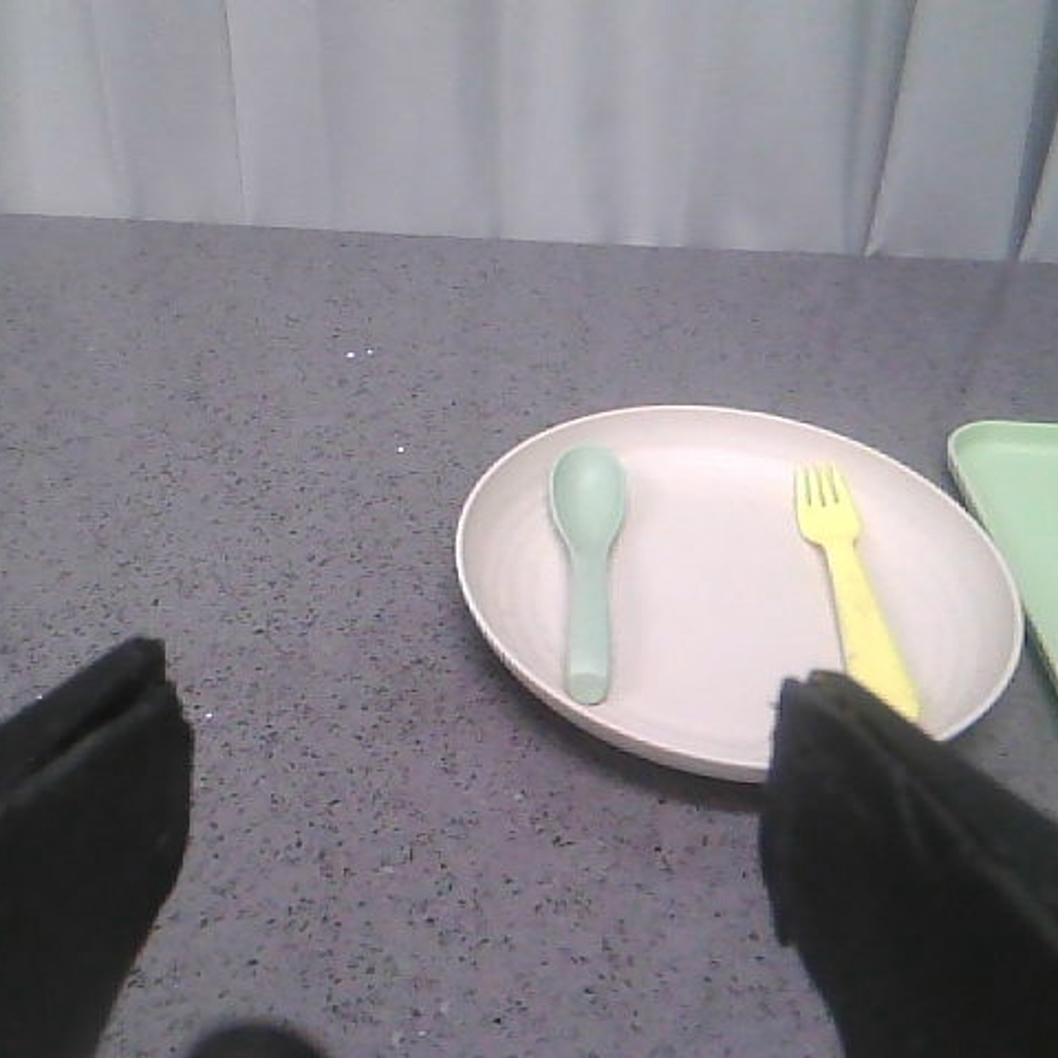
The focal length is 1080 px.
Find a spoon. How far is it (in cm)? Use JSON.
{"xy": [585, 486], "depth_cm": 49.4}
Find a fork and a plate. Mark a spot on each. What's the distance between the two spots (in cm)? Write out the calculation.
Fork: pixel (825, 512), depth ~ 49.8 cm
Plate: pixel (724, 611), depth ~ 45.5 cm
Offset across the image ~ 6.8 cm
Depth offset = 49.8 - 45.5 = 4.3 cm
Distance = sqrt(offset across the image**2 + depth offset**2) = sqrt(6.8**2 + 4.3**2) = 8.0 cm
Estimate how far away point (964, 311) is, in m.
0.696
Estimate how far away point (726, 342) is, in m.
0.654
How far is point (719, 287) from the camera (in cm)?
71.7
